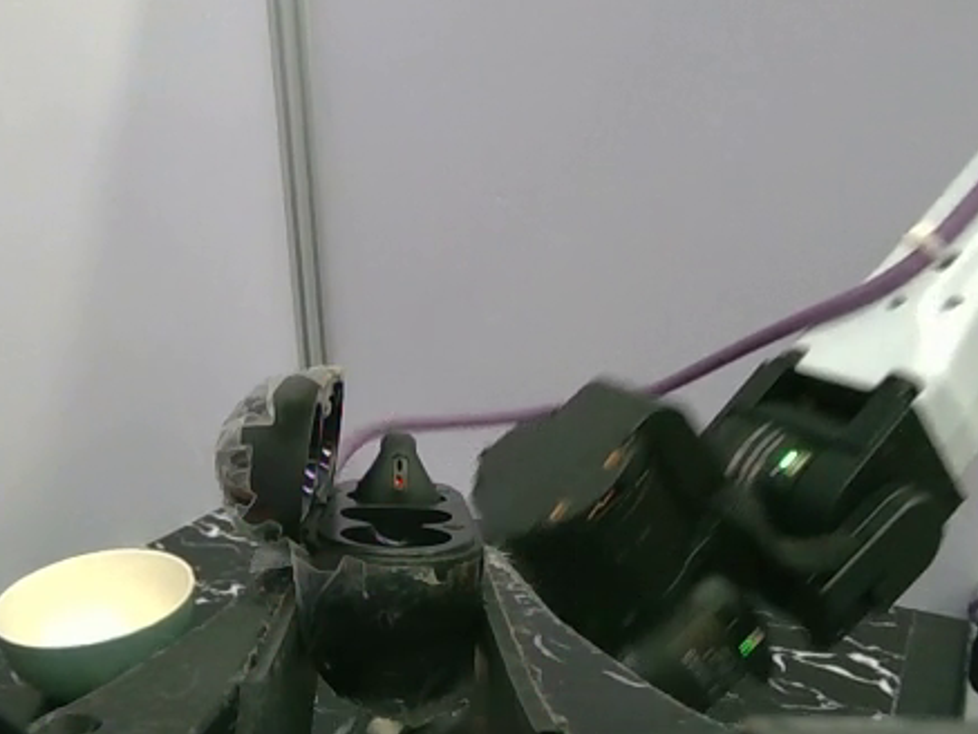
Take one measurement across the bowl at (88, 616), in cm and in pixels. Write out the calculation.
Actual size ≈ 15.0 cm
Edges: (6, 659), (189, 568)
Size in the image = sqrt((189 - 6)^2 + (659 - 568)^2) = 204 px
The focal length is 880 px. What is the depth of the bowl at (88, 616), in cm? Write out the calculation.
Distance = focal length * actual size / size in the image = 880 * 15.0 / 204 = 64.7 cm
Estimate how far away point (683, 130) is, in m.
0.779
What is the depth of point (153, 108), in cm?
85.3
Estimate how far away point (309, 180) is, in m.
1.019
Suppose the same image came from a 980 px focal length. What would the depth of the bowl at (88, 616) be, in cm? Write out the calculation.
Distance = focal length * actual size / size in the image = 980 * 15.0 / 204 = 72.1 cm
